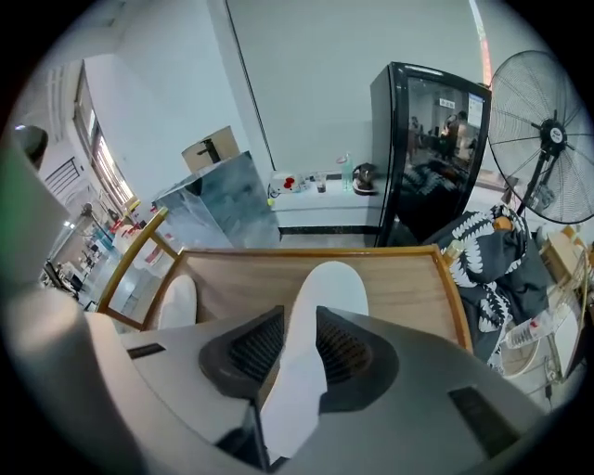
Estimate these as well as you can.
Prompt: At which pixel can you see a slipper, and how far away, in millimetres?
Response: (327, 282), 216 mm

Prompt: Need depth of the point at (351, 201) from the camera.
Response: It's 993 mm away.

